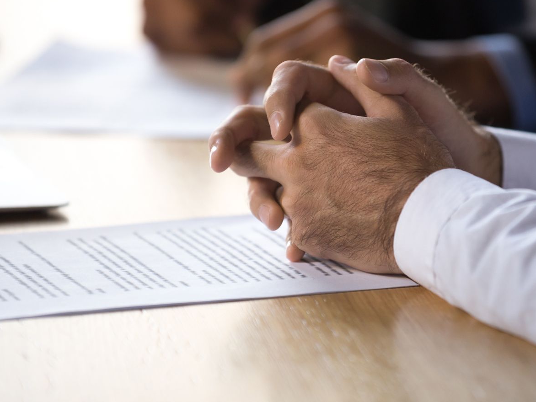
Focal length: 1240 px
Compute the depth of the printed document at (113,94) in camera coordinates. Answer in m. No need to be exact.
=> 1.07 m
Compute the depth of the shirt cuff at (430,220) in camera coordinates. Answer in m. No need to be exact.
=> 0.71 m
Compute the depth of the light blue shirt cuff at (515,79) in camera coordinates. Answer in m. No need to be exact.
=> 1.09 m
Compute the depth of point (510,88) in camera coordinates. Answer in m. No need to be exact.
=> 1.08 m
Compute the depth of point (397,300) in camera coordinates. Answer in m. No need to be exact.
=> 0.71 m
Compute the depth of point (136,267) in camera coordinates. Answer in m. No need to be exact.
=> 0.74 m
